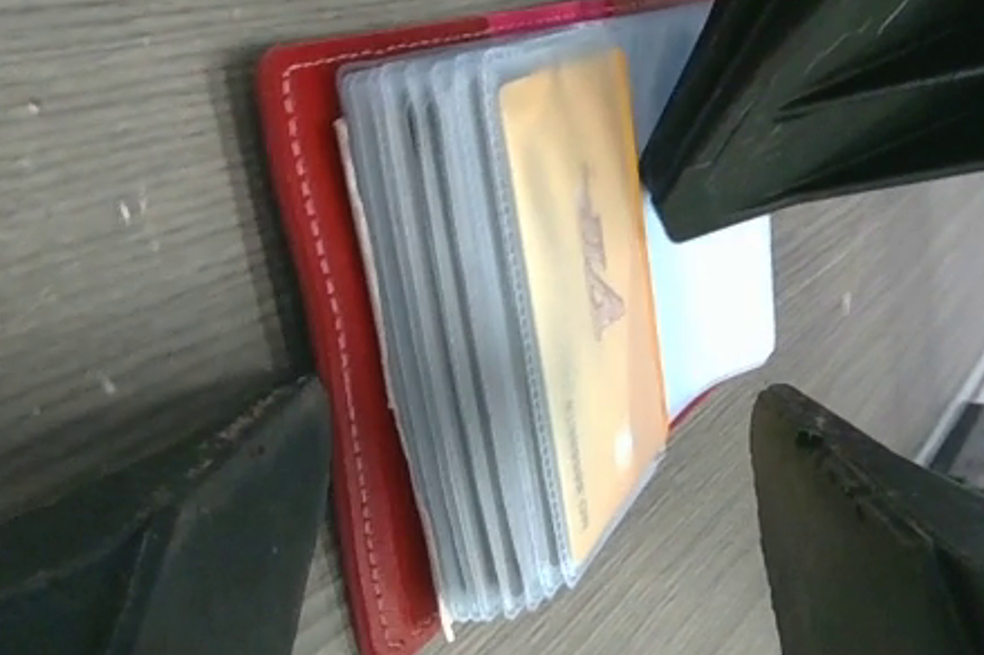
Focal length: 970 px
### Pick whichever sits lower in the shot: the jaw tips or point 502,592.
point 502,592

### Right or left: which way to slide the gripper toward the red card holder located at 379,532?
left

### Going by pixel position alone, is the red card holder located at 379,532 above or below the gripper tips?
below

